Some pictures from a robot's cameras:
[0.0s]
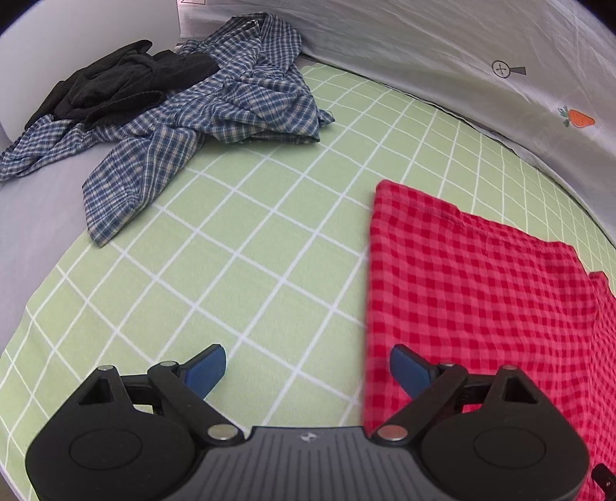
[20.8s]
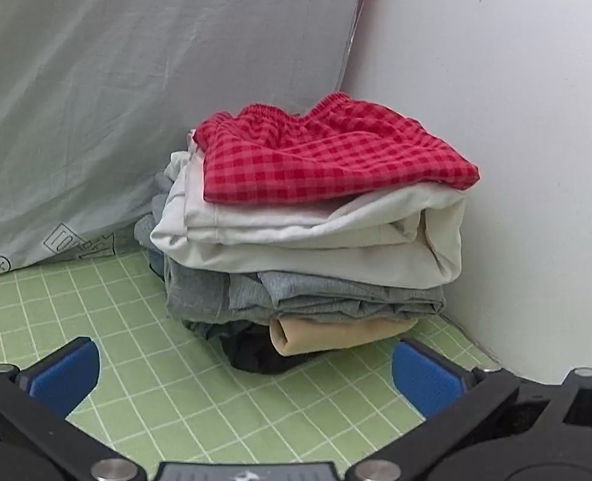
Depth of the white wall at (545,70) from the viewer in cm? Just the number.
44.5
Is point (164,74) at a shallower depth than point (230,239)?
no
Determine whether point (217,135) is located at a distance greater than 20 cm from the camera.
yes
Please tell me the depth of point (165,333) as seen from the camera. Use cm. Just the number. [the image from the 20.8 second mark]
48.3
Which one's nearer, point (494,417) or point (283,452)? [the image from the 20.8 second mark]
point (494,417)
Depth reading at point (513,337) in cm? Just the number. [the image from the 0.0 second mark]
18.0
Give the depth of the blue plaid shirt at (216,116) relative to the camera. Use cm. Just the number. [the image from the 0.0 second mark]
22.0
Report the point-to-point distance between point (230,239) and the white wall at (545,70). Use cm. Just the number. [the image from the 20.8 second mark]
41.8
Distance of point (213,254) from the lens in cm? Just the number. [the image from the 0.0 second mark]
19.2
